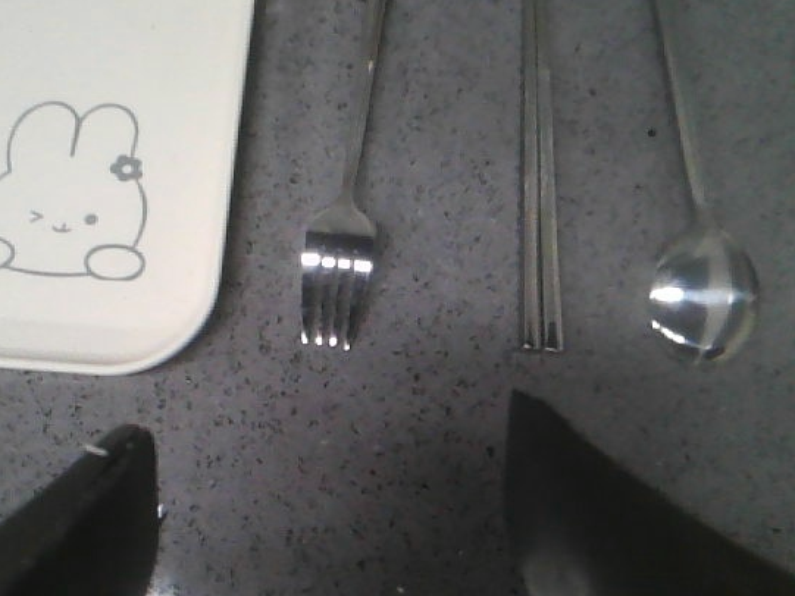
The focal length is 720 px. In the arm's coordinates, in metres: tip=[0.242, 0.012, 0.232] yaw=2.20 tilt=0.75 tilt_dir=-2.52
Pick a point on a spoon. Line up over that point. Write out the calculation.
Spoon: at (703, 291)
Going straight down, the gripper lands at: (337, 523)
Offset right in the picture: about 0.127 m
Offset up in the picture: about 0.074 m
Picture right, in the arm's axes = (cos(yaw), sin(yaw)) = (cos(2.20), sin(2.20)) = (-0.589, 0.808)
Picture up, in the arm's axes = (-sin(yaw), cos(yaw)) = (-0.808, -0.589)
Move = offset right * picture right + offset up * picture up = 0.127 * (-0.589, 0.808) + 0.074 * (-0.808, -0.589) = (-0.135, 0.059) m
Target = tip + move = (0.242, 0.012) + (-0.135, 0.059) = (0.107, 0.071) m
Distance to move = sqrt((-0.135)^2 + 0.059^2) = 0.147 m
Lined up before moving (within 0.02 m)? 0.147 >= 0.02, so no
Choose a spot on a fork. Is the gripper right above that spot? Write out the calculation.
Fork: at (337, 260)
Going straight down, the gripper lands at: (337, 523)
Offset right in the picture: about 0.002 m
Offset up in the picture: about 0.088 m
Picture right, in the arm's axes = (cos(yaw), sin(yaw)) = (cos(2.20), sin(2.20)) = (-0.589, 0.808)
Picture up, in the arm's axes = (-sin(yaw), cos(yaw)) = (-0.808, -0.589)
Move = offset right * picture right + offset up * picture up = 0.002 * (-0.589, 0.808) + 0.088 * (-0.808, -0.589) = (-0.072, -0.050) m
Target = tip + move = (0.242, 0.012) + (-0.072, -0.050) = (0.170, -0.038) m
Distance to move = sqrt((-0.072)^2 + (-0.050)^2) = 0.088 m
Lined up (within 0.02 m)? 0.088 >= 0.02, so no
